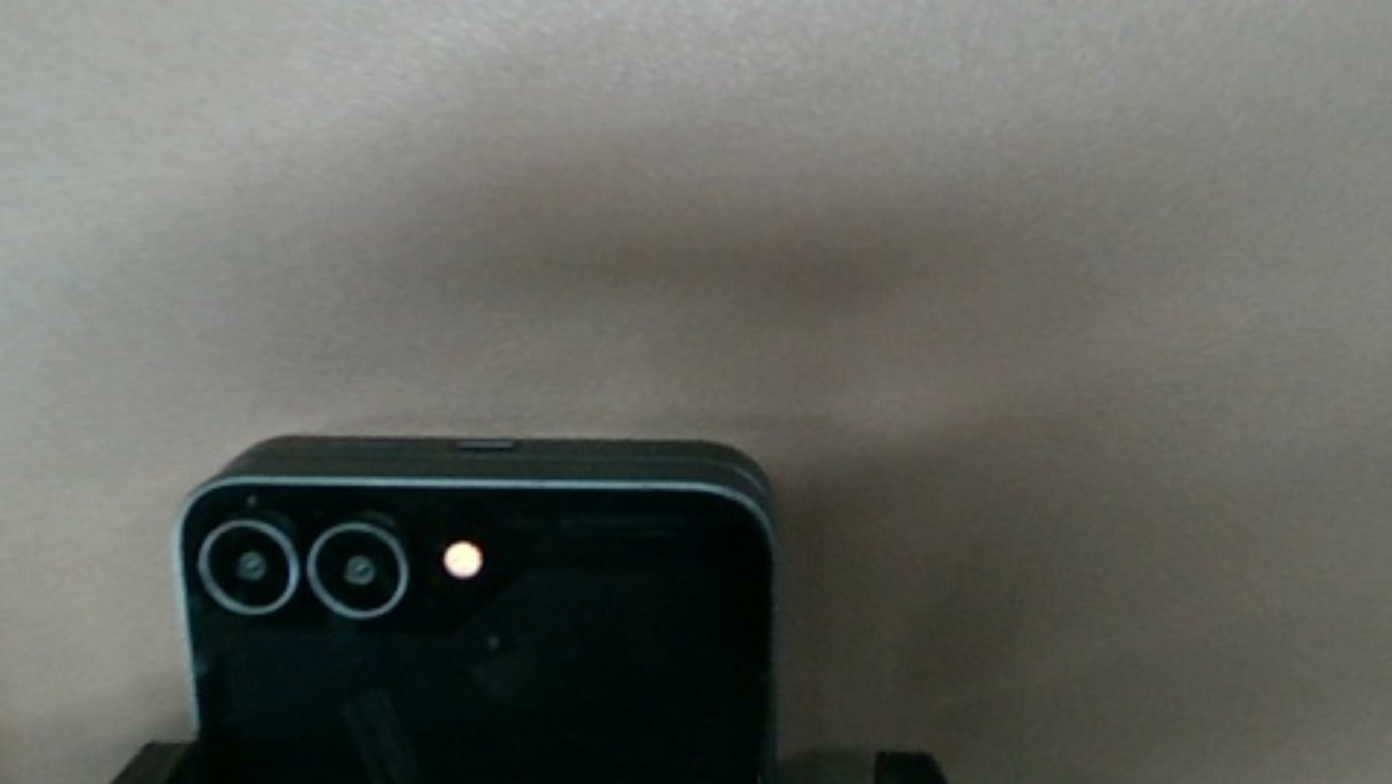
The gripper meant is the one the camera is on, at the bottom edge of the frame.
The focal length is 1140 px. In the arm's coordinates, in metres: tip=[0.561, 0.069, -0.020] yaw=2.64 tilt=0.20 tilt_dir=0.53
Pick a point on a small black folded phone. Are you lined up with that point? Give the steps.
Small black folded phone: pixel (483, 744)
Going straight down, the gripper lands at: (543, 774)
Offset right in the image ≈ -0.002 m
Offset up in the image ≈ 0.022 m
Image right, in the arm's axes = (cos(yaw), sin(yaw)) = (cos(2.64), sin(2.64)) = (-0.877, 0.481)
Image up, in the arm's axes = (-sin(yaw), cos(yaw)) = (-0.481, -0.877)
Move = offset right × image right + offset up × image up = -0.002 × (-0.877, 0.481) + 0.022 × (-0.481, -0.877) = (-0.009, -0.020) m
Target = tip + move = (0.561, 0.069) + (-0.009, -0.020) = (0.552, 0.049) m
Distance to move = √((-0.009)² + (-0.020)²) = 0.022 m
Lined up (within 0.02 m)? 0.022 ≥ 0.02, so no
